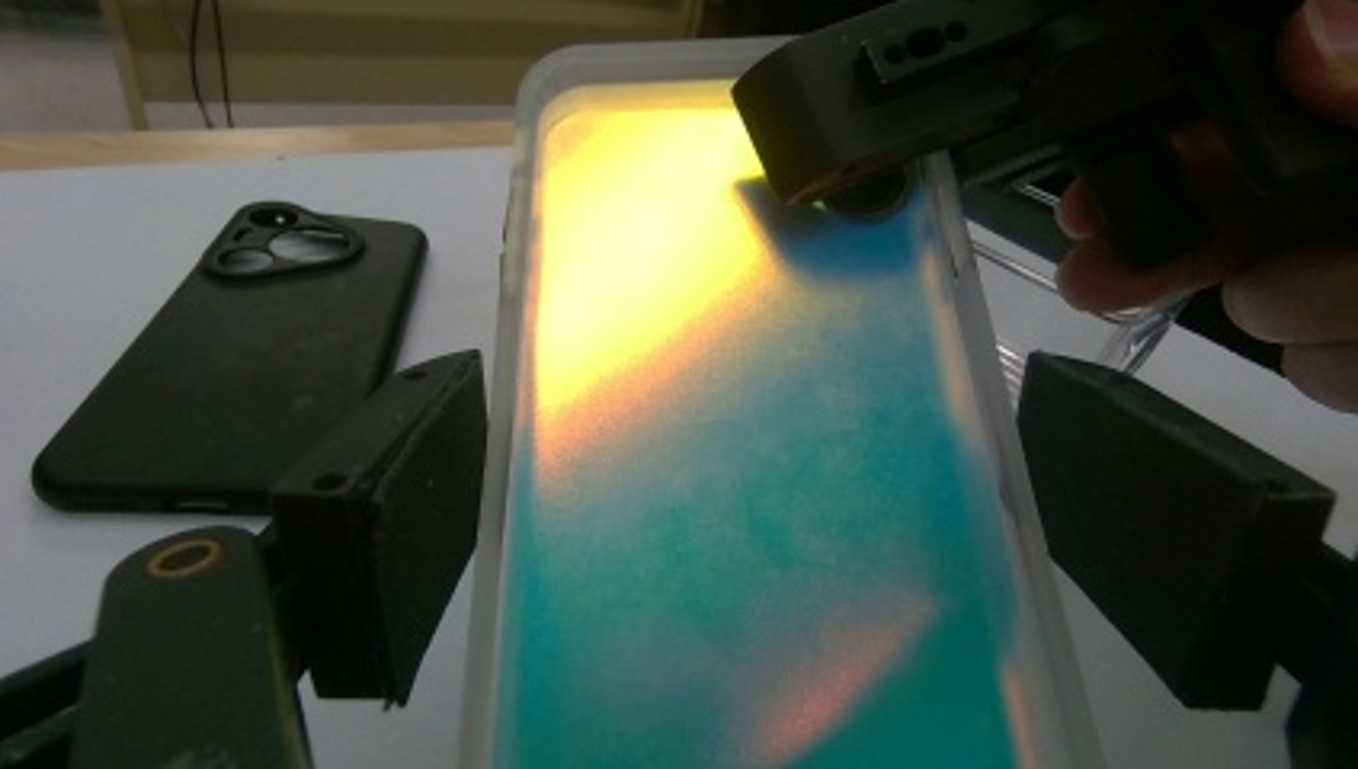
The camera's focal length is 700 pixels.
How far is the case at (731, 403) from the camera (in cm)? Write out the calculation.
Real size ≈ 6.6 cm
Endpoints: (493, 403), (1006, 405)
Size in the image = √((1006 - 493)² + (405 - 403)²) = 513 px
Depth = focal length × real size / size in the image = 700 × 6.6 / 513 = 9.0 cm
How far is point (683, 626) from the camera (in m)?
0.081
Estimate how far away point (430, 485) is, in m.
0.076
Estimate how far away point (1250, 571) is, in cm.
6.5
